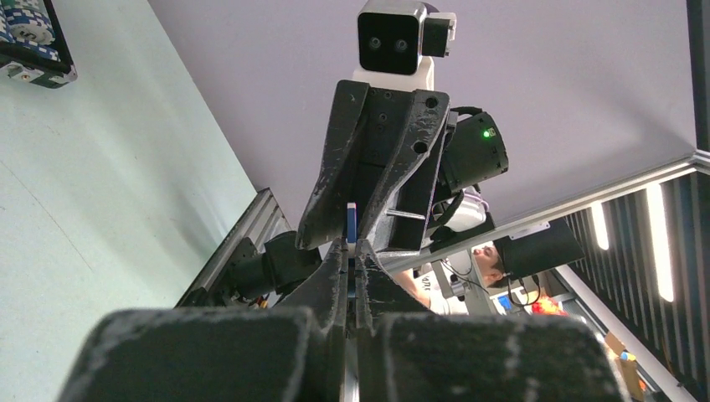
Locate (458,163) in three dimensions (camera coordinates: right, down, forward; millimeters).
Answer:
(82, -31, 294)

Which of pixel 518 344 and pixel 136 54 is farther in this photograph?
pixel 136 54

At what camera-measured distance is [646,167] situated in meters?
0.800

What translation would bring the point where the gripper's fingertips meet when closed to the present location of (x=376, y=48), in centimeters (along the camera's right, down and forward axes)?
(1.4, -12.2, 9.3)

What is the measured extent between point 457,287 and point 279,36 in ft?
2.708

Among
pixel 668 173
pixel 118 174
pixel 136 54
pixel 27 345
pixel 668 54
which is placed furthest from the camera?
pixel 668 173

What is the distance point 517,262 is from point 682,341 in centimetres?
261.3

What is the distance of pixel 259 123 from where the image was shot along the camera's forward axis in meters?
0.777

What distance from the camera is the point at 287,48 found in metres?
0.714

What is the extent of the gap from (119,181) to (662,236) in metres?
3.142

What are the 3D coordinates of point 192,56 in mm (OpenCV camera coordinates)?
(-327, -287, 707)

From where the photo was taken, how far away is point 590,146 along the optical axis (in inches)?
30.78

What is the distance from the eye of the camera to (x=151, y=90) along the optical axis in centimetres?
55.6

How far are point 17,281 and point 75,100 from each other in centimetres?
22.4

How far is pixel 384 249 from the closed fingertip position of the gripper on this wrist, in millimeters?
62

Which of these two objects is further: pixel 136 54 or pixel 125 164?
pixel 136 54

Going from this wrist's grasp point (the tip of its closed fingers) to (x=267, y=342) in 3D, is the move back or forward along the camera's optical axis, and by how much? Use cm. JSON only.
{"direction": "back", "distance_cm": 11.6}

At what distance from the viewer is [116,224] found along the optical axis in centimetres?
40.2

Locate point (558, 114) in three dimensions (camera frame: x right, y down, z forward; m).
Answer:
(0.421, -0.184, 0.753)

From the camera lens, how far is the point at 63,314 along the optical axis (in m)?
0.312

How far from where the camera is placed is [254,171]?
822mm

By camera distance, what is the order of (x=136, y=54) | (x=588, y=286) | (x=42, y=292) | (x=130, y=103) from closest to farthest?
(x=42, y=292), (x=130, y=103), (x=136, y=54), (x=588, y=286)

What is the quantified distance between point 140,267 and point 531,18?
766 mm

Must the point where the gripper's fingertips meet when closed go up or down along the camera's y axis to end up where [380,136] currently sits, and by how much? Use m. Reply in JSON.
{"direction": "up", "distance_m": 0.061}

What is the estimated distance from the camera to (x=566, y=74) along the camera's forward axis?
2.363ft

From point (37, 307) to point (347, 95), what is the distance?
12.16 inches

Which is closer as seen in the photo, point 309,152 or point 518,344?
point 518,344
